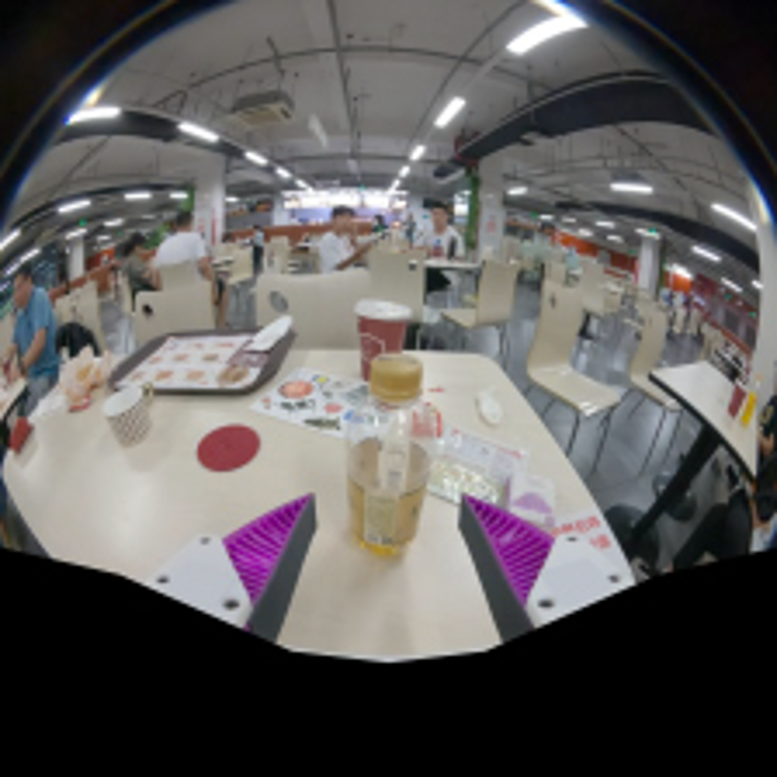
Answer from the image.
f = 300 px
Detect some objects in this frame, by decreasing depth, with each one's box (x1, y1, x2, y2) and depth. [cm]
1. beige chair: [545, 260, 569, 284]; 403.3 cm
2. beige chair: [229, 250, 253, 309]; 316.7 cm
3. beige chair: [579, 257, 607, 340]; 287.9 cm
4. beige chair: [444, 260, 520, 364]; 183.7 cm
5. beige chair: [160, 264, 205, 291]; 176.9 cm
6. beige chair: [368, 250, 441, 350]; 168.6 cm
7. beige chair: [527, 281, 621, 468]; 134.4 cm
8. beige chair: [257, 271, 371, 350]; 85.4 cm
9. beige chair: [132, 281, 215, 347]; 78.4 cm
10. white crumpled tissue: [246, 316, 291, 354]; 61.2 cm
11. red paper cup: [357, 298, 413, 382]; 45.3 cm
12. red round coaster: [198, 427, 260, 472]; 34.5 cm
13. plastic bottle: [347, 354, 441, 555]; 16.7 cm

